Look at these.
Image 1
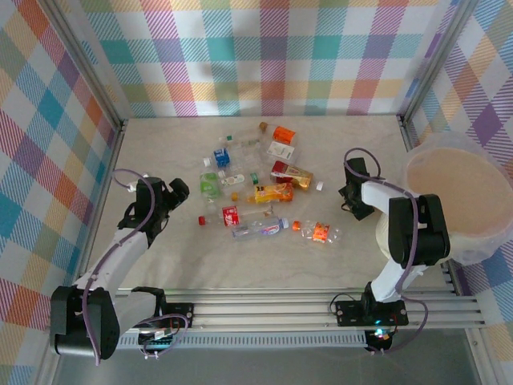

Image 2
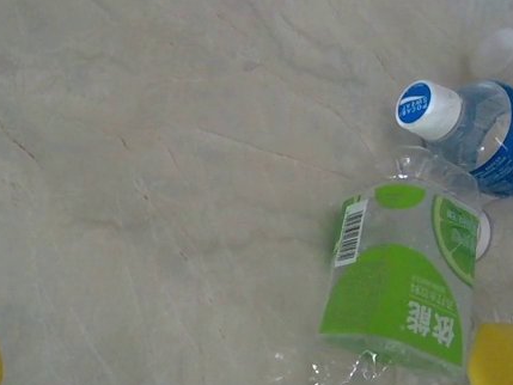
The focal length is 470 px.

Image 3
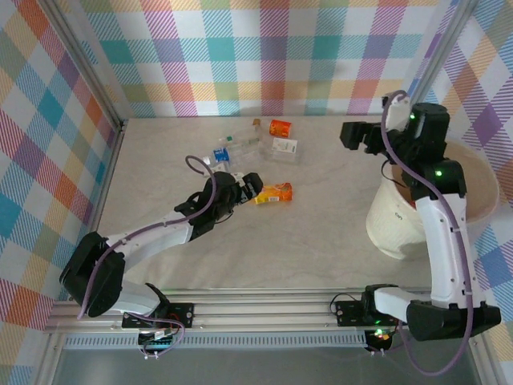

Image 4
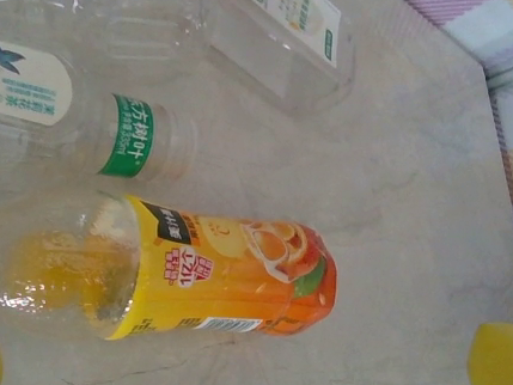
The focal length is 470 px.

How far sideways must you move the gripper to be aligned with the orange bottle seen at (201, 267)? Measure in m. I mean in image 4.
0.013m left.
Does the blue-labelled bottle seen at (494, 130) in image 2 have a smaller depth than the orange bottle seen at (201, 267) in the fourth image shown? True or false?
False.
